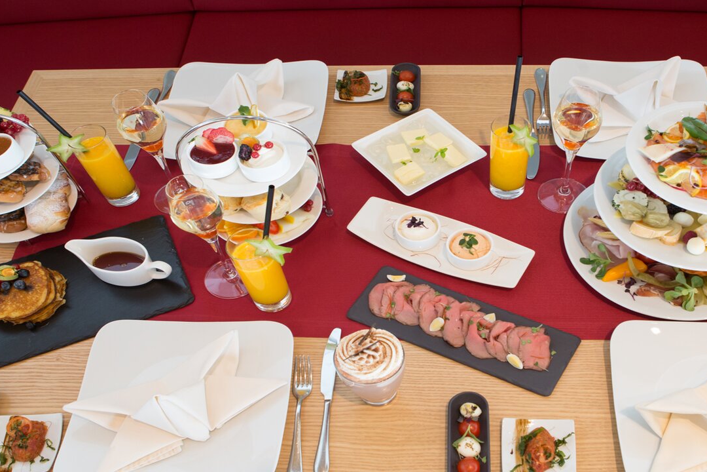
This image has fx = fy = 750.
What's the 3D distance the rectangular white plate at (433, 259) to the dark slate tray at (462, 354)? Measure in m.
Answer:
My estimate is 0.165 meters.
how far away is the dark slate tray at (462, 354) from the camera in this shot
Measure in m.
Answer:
Approximately 1.019 meters.
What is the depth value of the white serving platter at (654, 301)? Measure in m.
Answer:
Estimated at 1.062 meters.
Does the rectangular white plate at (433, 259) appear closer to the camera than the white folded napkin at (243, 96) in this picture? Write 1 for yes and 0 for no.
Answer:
1
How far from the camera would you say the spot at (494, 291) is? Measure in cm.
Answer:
About 108.7 centimeters from the camera.
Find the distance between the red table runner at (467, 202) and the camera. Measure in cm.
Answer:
I'd estimate 120.9 centimeters.
